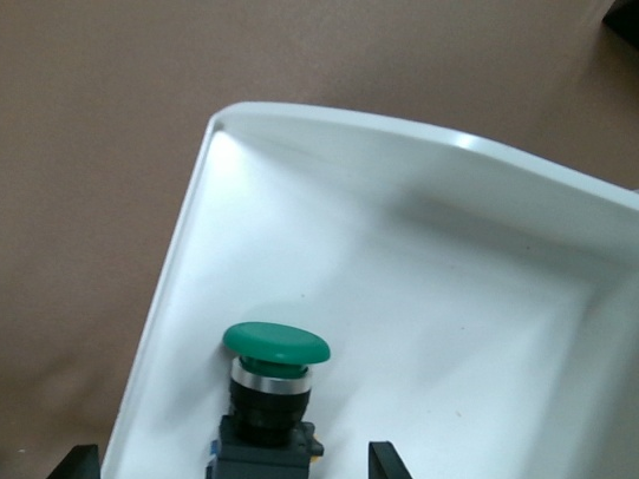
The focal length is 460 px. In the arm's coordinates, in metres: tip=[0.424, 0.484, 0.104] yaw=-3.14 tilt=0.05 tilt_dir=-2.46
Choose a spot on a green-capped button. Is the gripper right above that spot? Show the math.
Green-capped button: pixel (263, 443)
Going straight down, the gripper lands at: (233, 451)
Offset right in the picture: about 0.010 m
Offset up in the picture: about 0.004 m
Picture right, in the arm's axes = (cos(yaw), sin(yaw)) = (cos(-3.14), sin(-3.14)) = (-1.000, -0.002)
Picture up, in the arm's axes = (-sin(yaw), cos(yaw)) = (0.002, -1.000)
Move = offset right * picture right + offset up * picture up = 0.010 * (-1.000, -0.002) + 0.004 * (0.002, -1.000) = (-0.010, -0.004) m
Target = tip + move = (0.424, 0.484) + (-0.010, -0.004) = (0.414, 0.480) m
Distance to move = sqrt((-0.010)^2 + (-0.004)^2) = 0.011 m
Lined up (within 0.02 m)? 0.011 < 0.02, so yes
